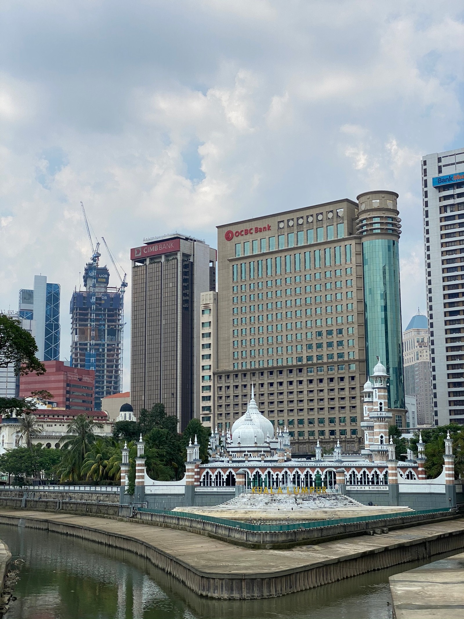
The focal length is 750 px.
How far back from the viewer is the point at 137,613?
144 feet

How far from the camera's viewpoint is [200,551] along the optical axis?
5553cm

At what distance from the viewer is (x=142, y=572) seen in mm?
56719

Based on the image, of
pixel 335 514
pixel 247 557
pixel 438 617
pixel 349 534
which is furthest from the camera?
pixel 335 514

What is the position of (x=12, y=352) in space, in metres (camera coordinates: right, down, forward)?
(-15.92, 3.11, 54.31)

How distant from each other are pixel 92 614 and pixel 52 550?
96.6 ft

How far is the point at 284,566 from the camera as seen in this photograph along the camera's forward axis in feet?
155

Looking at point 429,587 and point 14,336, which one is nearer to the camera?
point 429,587

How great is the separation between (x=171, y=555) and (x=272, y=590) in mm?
11864

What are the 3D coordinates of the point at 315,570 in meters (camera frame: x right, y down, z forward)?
(5.38, 16.79, 48.25)

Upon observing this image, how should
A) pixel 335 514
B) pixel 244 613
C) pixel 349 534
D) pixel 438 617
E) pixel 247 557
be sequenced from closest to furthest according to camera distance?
pixel 438 617 → pixel 244 613 → pixel 247 557 → pixel 349 534 → pixel 335 514

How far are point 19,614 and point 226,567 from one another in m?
12.6

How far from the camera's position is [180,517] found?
72.6m

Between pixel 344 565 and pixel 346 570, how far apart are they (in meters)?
0.49

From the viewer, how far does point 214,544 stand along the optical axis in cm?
5959

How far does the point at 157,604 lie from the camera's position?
45562mm

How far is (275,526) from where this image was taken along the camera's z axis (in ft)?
188

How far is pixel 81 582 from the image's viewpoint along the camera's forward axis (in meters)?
53.6

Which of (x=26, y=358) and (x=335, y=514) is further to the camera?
(x=335, y=514)

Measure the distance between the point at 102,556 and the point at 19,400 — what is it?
18.6m

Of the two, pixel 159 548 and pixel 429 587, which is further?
pixel 159 548

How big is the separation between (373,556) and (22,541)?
40969 millimetres

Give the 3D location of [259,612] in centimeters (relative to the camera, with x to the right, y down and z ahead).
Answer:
(152, 1700, 4197)
